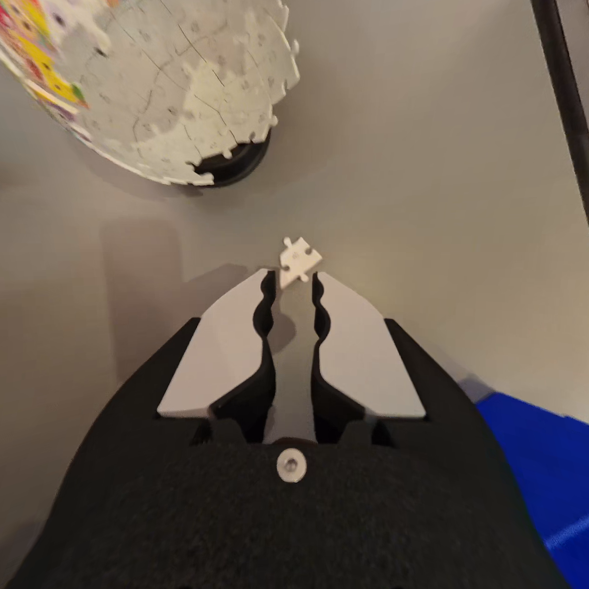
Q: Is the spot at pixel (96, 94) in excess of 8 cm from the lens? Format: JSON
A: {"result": true}
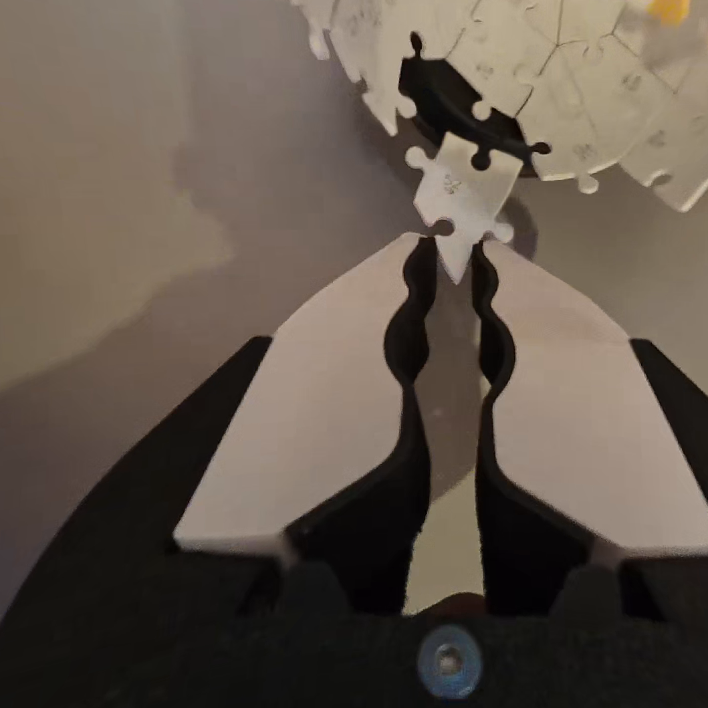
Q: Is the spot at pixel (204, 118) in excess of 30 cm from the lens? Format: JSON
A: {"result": false}
